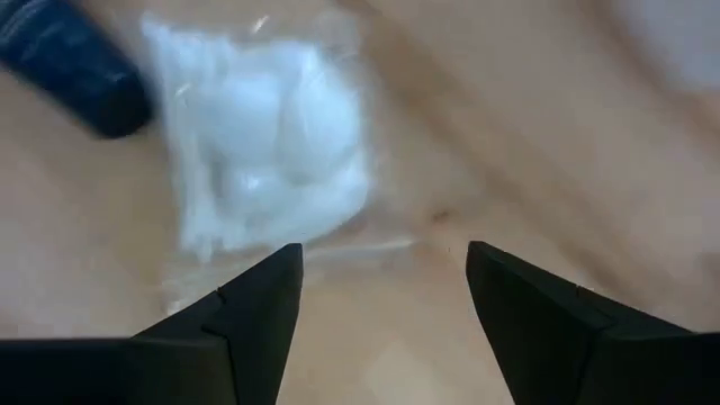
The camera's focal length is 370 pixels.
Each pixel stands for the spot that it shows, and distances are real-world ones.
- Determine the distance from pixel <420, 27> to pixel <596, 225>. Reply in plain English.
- It's about 115 millimetres.
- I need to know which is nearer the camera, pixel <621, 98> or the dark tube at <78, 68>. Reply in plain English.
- The dark tube at <78, 68>, by the look of it.
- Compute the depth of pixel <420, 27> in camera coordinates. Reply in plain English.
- Roughly 148 millimetres.
